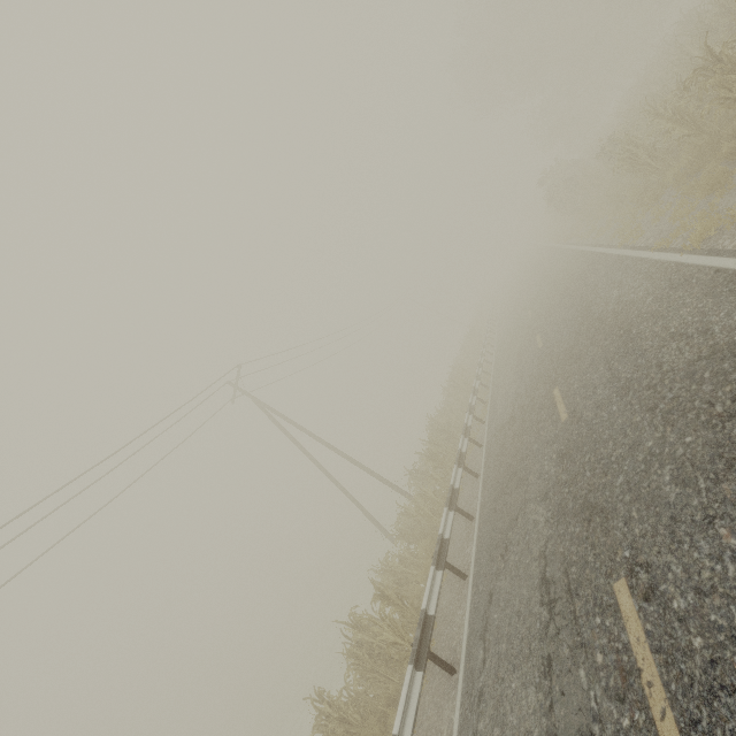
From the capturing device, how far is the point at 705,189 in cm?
781

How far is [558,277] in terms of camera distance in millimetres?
17422

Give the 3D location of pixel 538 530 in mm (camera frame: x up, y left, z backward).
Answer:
(-2738, -2873, -6191)

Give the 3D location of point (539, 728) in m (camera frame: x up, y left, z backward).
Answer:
(-3.85, -1.84, -3.93)

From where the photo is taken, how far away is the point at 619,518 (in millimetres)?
4582

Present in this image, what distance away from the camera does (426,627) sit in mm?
6871

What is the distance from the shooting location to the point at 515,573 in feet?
20.2

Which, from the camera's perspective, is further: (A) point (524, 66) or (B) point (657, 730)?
(A) point (524, 66)

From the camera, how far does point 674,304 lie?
6402 millimetres

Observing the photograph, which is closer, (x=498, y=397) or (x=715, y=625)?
(x=715, y=625)

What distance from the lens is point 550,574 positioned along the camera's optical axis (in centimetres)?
524

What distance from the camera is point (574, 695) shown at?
148 inches

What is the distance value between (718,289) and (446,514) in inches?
281

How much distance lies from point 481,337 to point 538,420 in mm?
24837

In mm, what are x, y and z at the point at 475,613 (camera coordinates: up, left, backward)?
(-4537, -1987, -6801)

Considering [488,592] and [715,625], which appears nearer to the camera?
[715,625]

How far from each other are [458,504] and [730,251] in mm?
9662

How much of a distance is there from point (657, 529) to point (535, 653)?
87.3 inches

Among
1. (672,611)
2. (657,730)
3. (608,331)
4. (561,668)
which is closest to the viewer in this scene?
(657,730)

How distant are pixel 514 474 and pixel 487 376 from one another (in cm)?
1403

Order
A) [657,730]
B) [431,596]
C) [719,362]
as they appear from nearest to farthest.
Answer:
[657,730], [719,362], [431,596]

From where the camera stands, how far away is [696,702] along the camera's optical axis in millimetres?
2746
